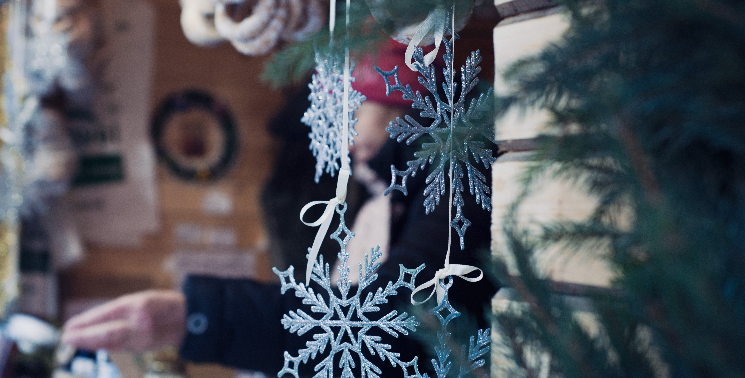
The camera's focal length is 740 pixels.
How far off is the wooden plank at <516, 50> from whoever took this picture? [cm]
~70.4 centimetres.

